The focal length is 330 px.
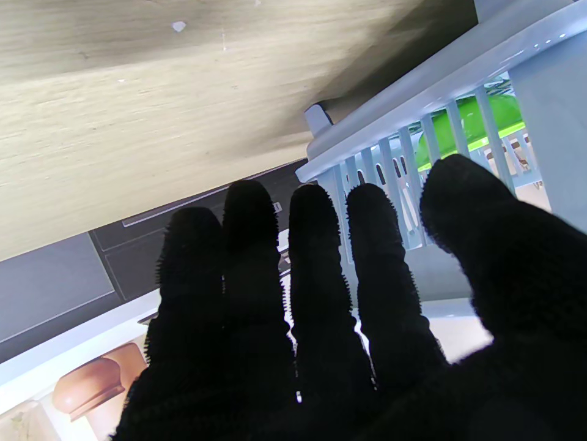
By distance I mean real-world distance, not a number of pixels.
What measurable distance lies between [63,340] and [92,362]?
47mm

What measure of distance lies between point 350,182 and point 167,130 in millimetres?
154

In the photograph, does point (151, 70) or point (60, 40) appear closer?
point (60, 40)

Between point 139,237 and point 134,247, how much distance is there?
15 millimetres

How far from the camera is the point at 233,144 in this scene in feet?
1.146

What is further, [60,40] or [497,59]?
[497,59]

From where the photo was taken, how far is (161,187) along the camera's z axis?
15.59 inches

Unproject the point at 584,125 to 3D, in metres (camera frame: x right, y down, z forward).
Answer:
(0.146, -0.047, 0.157)

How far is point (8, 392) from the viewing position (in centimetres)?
42.0

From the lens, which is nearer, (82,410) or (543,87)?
(543,87)

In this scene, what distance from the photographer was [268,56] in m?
0.209

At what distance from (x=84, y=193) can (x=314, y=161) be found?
214 mm

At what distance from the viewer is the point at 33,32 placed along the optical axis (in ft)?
0.421

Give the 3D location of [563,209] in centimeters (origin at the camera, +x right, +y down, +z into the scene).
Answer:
(13.8, -0.5, 16.1)

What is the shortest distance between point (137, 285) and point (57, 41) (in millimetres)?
425

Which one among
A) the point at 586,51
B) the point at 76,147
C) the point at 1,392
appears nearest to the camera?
the point at 586,51

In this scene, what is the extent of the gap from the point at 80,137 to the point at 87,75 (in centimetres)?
6.6

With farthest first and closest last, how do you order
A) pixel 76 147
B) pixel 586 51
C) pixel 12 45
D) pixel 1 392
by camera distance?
pixel 1 392 > pixel 76 147 > pixel 586 51 > pixel 12 45

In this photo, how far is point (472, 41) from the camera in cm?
19.3

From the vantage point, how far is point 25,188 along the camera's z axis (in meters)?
0.259

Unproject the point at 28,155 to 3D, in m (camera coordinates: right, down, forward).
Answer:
(-0.163, -0.040, 0.214)

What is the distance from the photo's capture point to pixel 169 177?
14.83 inches

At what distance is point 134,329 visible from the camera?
0.495m
